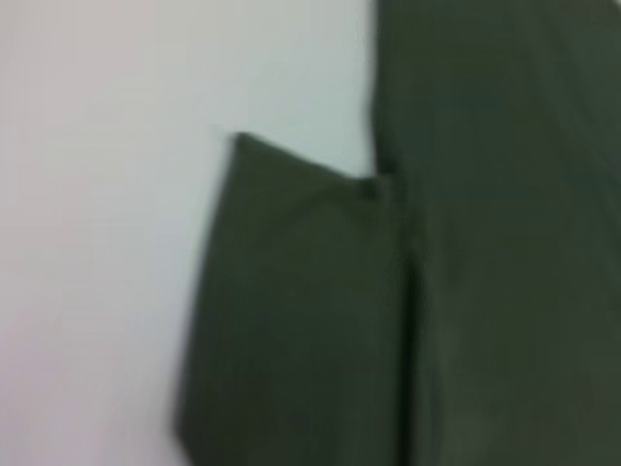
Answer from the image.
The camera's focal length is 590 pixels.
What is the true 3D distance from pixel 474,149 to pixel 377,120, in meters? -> around 0.085 meters
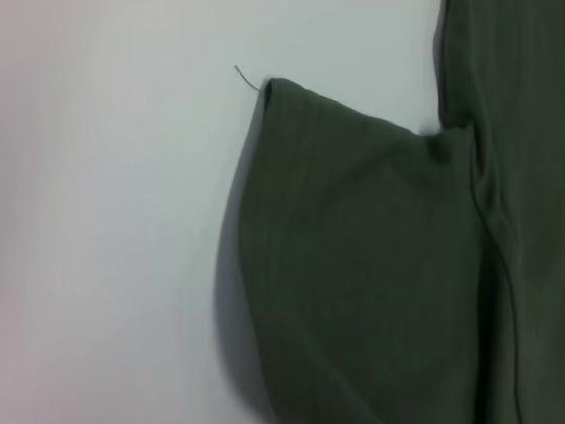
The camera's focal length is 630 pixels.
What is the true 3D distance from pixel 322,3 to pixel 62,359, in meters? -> around 0.165 meters
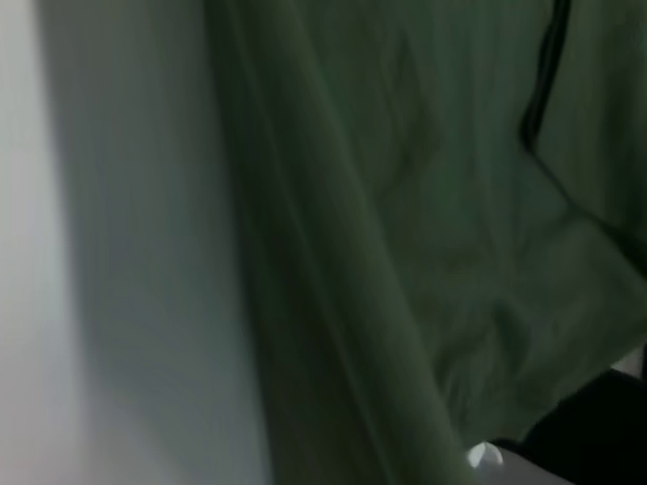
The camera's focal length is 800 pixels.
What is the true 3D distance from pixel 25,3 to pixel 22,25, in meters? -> around 0.006 meters
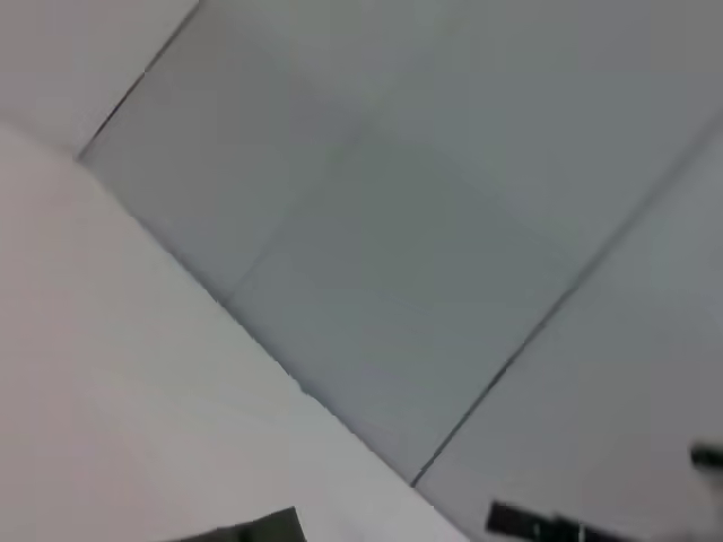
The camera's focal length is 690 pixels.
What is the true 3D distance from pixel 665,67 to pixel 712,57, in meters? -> around 0.049 meters
